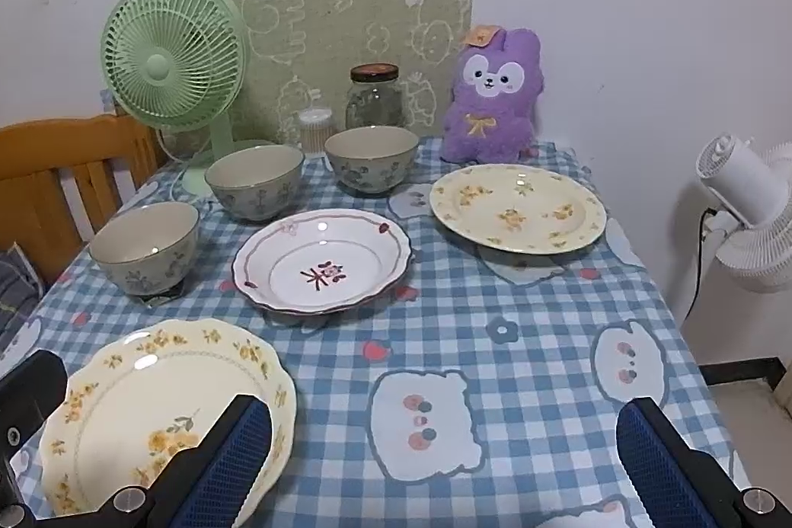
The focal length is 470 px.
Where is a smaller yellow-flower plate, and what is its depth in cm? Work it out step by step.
Position in the image: (503, 206)
Edge pixels: (430, 194), (604, 223)
Size in pixels = √((604 - 430)² + (223 - 194)²) = 176 px
Actual size ≈ 20.3 cm
Depth = focal length · actual size / size in pixels = 470 · 20.3 / 176 = 54.2 cm
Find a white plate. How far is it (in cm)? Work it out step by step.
Position in the image: (325, 260)
Edge pixels: (233, 274), (410, 249)
Size in pixels = √((410 - 233)² + (274 - 249)²) = 179 px
Actual size ≈ 17.4 cm
Depth = focal length · actual size / size in pixels = 470 · 17.4 / 179 = 45.7 cm
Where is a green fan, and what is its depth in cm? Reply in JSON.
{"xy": [173, 50], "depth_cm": 44.5}
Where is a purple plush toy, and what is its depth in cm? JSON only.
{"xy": [499, 81], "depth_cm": 62.7}
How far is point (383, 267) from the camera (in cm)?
46.0
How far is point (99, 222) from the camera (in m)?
0.793
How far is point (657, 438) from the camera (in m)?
0.090
